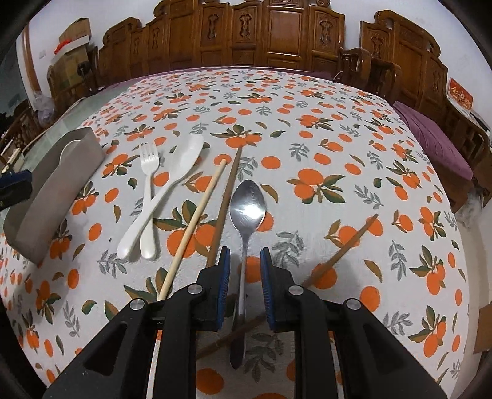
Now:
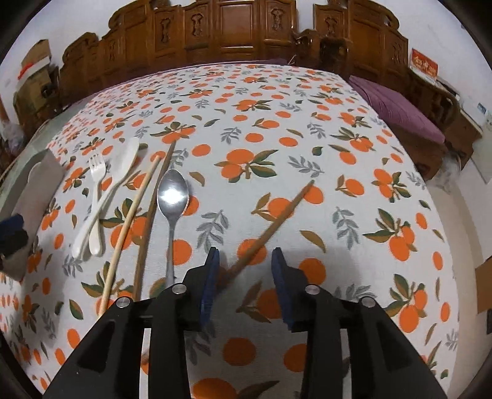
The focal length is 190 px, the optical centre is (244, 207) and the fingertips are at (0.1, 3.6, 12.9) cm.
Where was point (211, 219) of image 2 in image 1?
[287, 239]
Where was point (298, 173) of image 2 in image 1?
[363, 203]
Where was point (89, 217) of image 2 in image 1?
[140, 213]
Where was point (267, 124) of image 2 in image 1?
[331, 146]
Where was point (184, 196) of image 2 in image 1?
[262, 212]
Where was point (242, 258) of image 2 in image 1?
[311, 280]
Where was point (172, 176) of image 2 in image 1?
[250, 187]
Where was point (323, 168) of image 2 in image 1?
[382, 201]
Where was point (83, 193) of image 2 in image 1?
[129, 184]
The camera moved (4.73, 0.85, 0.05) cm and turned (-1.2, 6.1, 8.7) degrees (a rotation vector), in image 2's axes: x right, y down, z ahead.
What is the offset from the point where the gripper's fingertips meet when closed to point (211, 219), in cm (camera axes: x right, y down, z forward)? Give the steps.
In image 1: (287, 239)
Lens distortion: small
Corrected for the turn = (287, 239) rotated by (1.2, -6.1, -8.7) degrees = (270, 229)
Disparity in x = 270 - 211 = 59 px
Pixels from centre = 270 - 244 = 26 px
Depth = (focal length · move right - pixels from centre · move ahead) / disparity = (190 · 4.73 - 26 · 0.05) / 59 = (898.7 - 1.3) / 59 = 897.4 / 59 = 15.2 cm
Right of the camera = (x - centre x) · depth / focal length = (211 - 244) · 15.2 / 190 = -2.6 cm
Down from the camera = (y - centre y) · depth / focal length = (219 - 207) · 15.2 / 190 = 1.0 cm
From the fingertips = (right, down, depth) - fingertips = (-2.6, 1.0, 15.2) - (0.1, 3.6, 12.9) = (-2.7, -2.6, 2.3) cm
Between the fingers? no
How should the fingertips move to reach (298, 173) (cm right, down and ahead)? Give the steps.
In image 1: (363, 203)
Lens distortion: too large to triangulate
Depth by eye ≈ 17.5 cm
Right of the camera ≈ 5.2 cm
Down from the camera ≈ -3.3 cm
From the fingertips = (right, down, depth) - fingertips = (5.2, -3.3, 17.5) - (0.1, 3.6, 12.9) = (5.1, -6.9, 4.6) cm
Between the fingers? no
